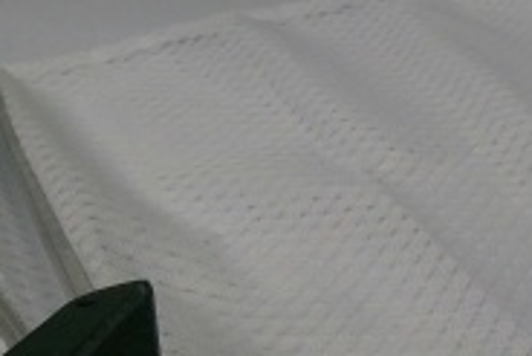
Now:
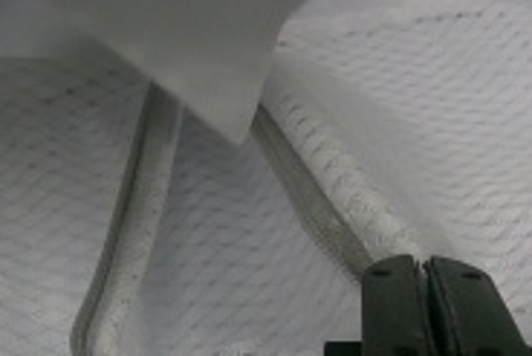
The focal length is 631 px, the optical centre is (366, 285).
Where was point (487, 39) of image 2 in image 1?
[222, 54]
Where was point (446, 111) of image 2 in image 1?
[188, 105]
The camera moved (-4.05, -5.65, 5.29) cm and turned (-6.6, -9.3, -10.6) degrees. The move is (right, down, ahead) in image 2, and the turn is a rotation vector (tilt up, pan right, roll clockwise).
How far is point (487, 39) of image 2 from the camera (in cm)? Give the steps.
Match in image 1: (222, 54)
Lens distortion: small
With the camera's turn undone = (222, 54) rotated by (6.6, 9.3, 10.6) degrees = (375, -41)
Shift in x = 375 - 487 = -112 px
Pixels from centre = 375 - 366 = 9 px
Depth = (focal length * move right - pixels from centre * move ahead) / shift = (631 * (-4.05) - 9 * 5.29) / (-112) = (-2555.55 - 47.61) / (-112) = -2603.16 / (-112) = 23.2 cm
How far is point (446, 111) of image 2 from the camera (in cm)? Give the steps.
Match in image 1: (188, 105)
Lens distortion: small
With the camera's turn undone = (188, 105) rotated by (6.6, 9.3, 10.6) degrees = (332, 9)
Shift in x = 332 - 446 = -114 px
Pixels from centre = 332 - 366 = -34 px
Depth = (focal length * move right - pixels from centre * move ahead) / shift = (631 * (-4.05) - (-34) * 5.29) / (-114) = (-2555.55 - (-179.86)) / (-114) = -2375.69 / (-114) = 20.8 cm
